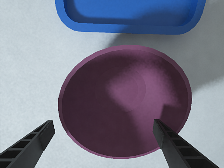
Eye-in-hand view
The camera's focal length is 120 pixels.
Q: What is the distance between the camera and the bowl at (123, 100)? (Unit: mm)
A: Approximately 147 mm.
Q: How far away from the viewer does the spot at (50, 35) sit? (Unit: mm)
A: Approximately 120 mm.
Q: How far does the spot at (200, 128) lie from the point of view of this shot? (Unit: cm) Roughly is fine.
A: Approximately 17 cm.
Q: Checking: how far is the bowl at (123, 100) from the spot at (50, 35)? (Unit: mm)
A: Approximately 105 mm.
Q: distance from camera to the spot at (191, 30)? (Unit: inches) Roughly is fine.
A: Approximately 5 in.
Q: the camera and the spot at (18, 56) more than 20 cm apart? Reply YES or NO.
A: NO.
